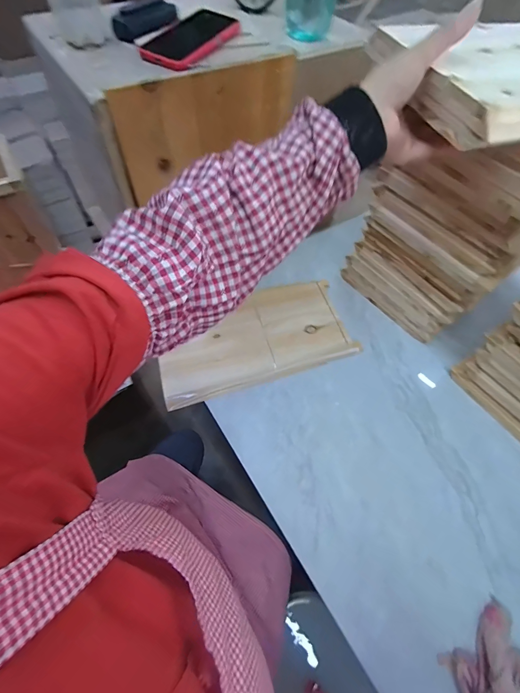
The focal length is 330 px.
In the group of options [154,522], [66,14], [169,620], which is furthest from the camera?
[66,14]

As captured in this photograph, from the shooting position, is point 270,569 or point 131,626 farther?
point 270,569

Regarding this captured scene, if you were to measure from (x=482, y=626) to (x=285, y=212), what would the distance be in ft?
1.831

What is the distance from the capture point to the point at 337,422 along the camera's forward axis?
0.566 meters

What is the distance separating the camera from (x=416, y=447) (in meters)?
0.542

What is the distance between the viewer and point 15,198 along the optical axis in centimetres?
75.3

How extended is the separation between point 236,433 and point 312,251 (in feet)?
1.469

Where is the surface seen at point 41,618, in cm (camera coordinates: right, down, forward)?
(-10.3, 12.8, 15.5)

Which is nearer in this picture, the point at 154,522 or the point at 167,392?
the point at 154,522

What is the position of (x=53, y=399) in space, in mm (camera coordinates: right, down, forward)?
(-110, 28, 175)

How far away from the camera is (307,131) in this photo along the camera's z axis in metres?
0.282

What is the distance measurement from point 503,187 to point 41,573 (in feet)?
1.732

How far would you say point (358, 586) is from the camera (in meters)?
0.443

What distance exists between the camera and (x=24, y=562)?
15.6cm

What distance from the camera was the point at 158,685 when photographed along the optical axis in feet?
0.578

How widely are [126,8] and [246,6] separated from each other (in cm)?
21.8

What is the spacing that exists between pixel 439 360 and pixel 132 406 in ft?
3.425

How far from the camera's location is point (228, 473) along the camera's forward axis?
46.52 inches

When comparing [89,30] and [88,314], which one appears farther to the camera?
[89,30]

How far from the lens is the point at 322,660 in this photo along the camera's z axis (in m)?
0.713

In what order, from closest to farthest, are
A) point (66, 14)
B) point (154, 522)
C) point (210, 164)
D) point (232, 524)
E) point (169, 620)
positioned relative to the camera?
point (169, 620)
point (210, 164)
point (154, 522)
point (66, 14)
point (232, 524)

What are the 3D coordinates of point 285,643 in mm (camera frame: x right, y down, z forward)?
(55, 652, 722)

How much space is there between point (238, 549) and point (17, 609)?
52.4 cm
